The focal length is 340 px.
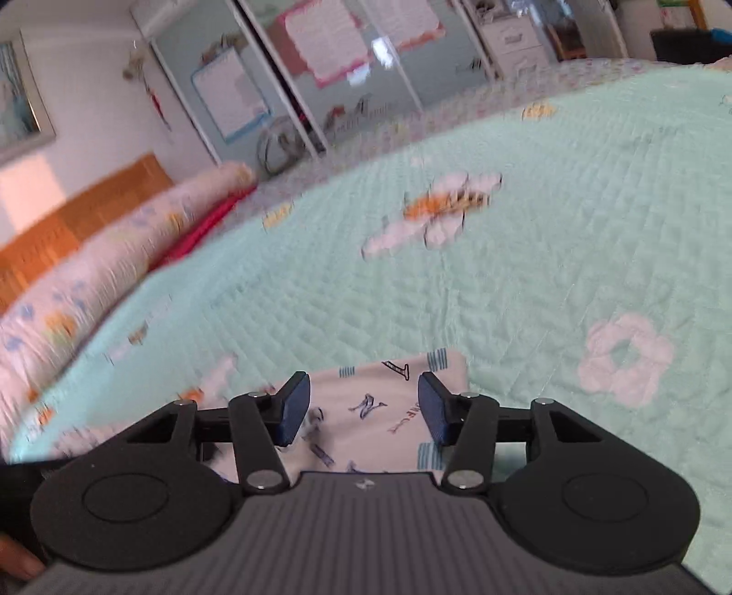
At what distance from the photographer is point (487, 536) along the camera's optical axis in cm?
4.2

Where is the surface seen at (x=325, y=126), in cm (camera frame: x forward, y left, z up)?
(210.4, 29.4, 117.9)

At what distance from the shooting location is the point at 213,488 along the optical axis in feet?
0.164

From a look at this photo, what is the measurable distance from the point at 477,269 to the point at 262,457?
8.30 inches

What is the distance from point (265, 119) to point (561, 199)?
2355 millimetres

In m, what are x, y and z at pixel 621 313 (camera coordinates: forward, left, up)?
(0.145, -0.135, -0.007)

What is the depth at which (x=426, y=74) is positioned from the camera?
6.051 ft

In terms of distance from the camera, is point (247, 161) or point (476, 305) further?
point (247, 161)

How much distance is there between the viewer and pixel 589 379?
0.130 metres

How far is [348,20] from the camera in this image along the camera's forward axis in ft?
5.398

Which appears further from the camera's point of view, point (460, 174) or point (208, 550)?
point (460, 174)

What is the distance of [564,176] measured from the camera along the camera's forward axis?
11.24 inches

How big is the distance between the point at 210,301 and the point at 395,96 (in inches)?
79.87

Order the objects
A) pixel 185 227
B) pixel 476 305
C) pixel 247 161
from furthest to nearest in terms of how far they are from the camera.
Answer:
1. pixel 247 161
2. pixel 185 227
3. pixel 476 305

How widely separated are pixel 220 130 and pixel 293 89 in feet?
2.093

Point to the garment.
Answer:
(388, 411)

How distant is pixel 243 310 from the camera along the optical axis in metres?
0.393

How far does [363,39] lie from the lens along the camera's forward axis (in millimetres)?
1724
